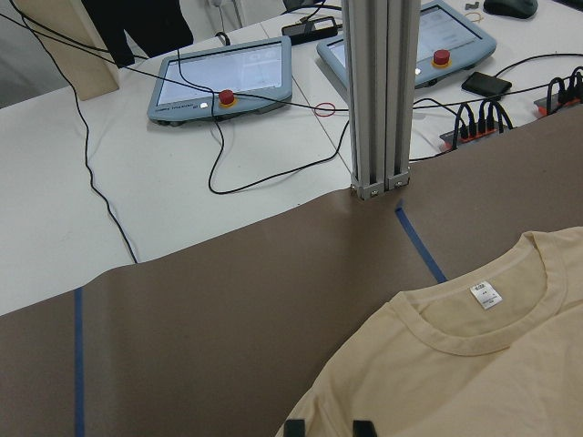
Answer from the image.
Give the 3D distance separating the spot at pixel [202, 114] and the spot at pixel [268, 414].
1. 59 centimetres
2. 98 centimetres
1

What's the range from the camera to the spot at pixel [46, 401]?
1. 10 centimetres
2. 21 centimetres
3. 5 centimetres
4. 44 centimetres
4

Between the spot at pixel [127, 162] and the spot at pixel [262, 223], what's closest to the camera?
1. the spot at pixel [262, 223]
2. the spot at pixel [127, 162]
1

